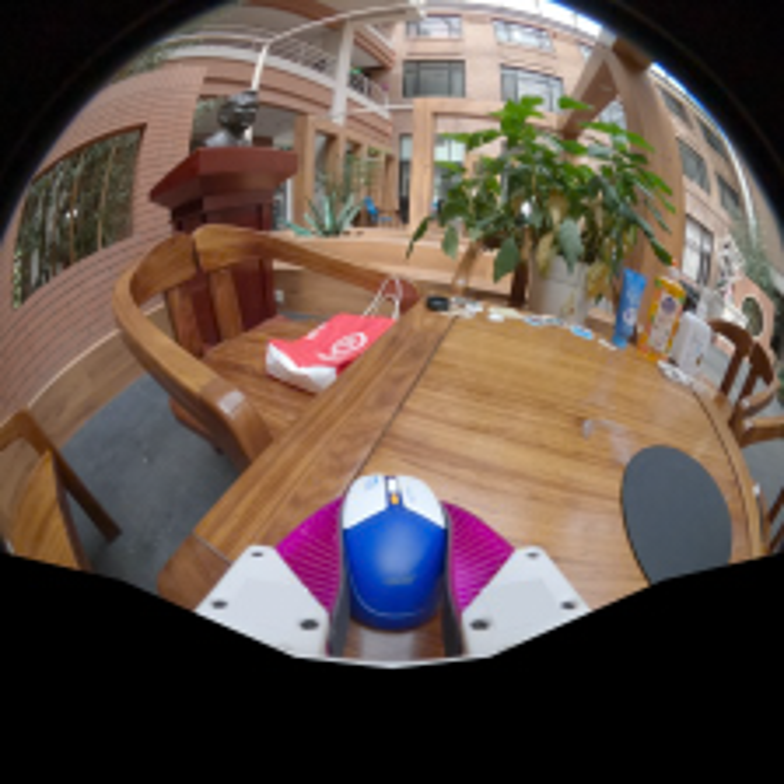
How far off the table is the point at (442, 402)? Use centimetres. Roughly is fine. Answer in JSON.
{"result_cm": 0}
